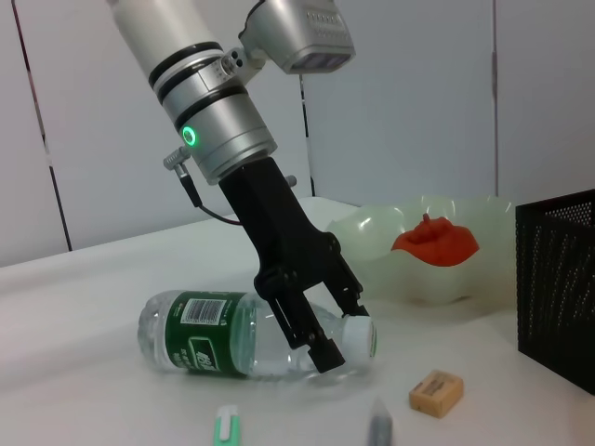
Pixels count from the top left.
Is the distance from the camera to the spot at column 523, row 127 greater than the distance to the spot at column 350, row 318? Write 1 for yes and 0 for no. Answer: 1
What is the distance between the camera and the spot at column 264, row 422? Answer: 364mm
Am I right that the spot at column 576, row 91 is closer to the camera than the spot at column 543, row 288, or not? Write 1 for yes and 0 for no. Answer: 0
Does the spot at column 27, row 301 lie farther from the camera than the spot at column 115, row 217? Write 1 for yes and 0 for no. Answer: 0
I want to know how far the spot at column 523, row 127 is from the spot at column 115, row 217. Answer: 588mm
